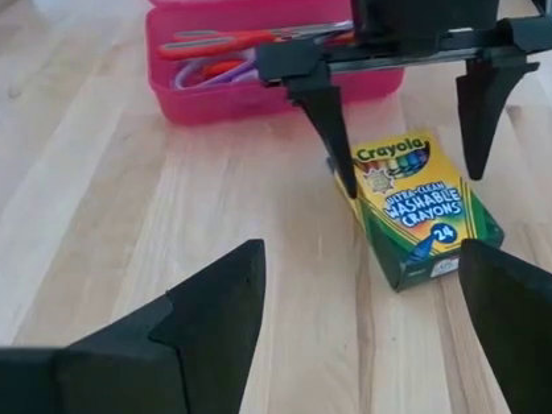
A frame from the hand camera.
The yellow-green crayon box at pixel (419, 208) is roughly 7.4 centimetres across.
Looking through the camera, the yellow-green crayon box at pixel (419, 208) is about 26.9 centimetres away.
